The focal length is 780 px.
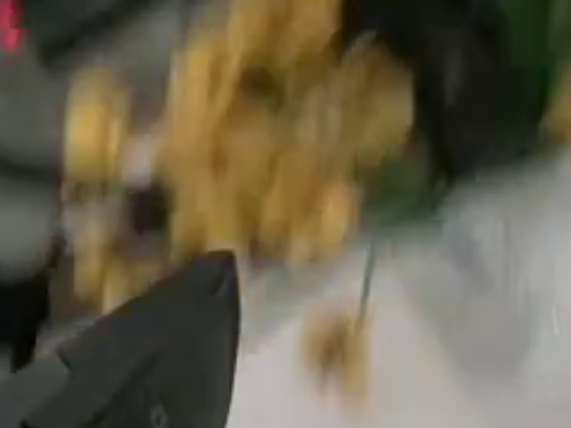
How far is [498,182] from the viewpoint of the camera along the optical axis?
20.49 inches

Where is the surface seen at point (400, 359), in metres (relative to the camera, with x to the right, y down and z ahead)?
(0.071, 0.088, 0.474)

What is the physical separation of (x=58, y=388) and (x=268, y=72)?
0.632 ft

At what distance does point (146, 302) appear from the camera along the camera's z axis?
0.294ft

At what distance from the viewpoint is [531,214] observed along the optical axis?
1.621 feet

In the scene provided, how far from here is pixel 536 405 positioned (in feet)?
1.375

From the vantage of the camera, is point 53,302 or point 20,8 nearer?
point 53,302

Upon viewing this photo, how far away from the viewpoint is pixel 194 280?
0.095 meters

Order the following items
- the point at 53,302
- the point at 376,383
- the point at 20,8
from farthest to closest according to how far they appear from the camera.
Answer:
the point at 20,8 > the point at 53,302 > the point at 376,383

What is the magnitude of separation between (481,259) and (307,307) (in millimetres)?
122

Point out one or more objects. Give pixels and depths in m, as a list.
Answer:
- yellow blossoms [292, 82]: 0.255 m

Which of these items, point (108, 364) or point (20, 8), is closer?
point (108, 364)

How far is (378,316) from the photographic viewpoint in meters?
0.498

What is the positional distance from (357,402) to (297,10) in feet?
0.936

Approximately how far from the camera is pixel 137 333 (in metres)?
0.081

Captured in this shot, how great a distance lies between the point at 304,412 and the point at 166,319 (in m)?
0.413

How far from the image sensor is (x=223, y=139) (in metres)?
0.249

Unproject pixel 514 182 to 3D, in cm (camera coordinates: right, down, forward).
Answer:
(15.6, -2.1, 51.4)
